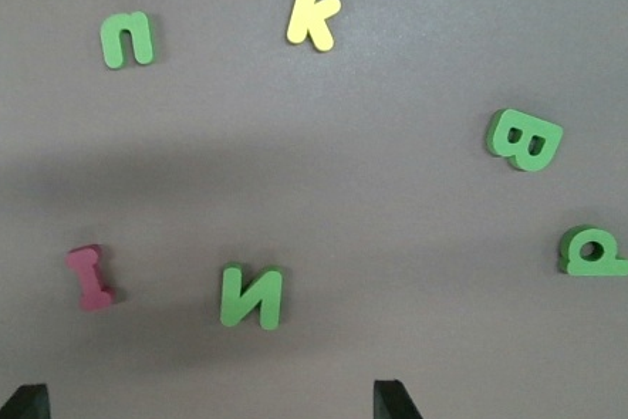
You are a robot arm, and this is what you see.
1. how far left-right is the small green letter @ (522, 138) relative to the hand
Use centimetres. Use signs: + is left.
-14.2
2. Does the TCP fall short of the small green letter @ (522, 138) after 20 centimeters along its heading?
no
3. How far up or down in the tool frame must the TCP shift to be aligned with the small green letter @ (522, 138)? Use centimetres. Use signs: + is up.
7.3
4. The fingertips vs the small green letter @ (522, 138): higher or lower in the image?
lower
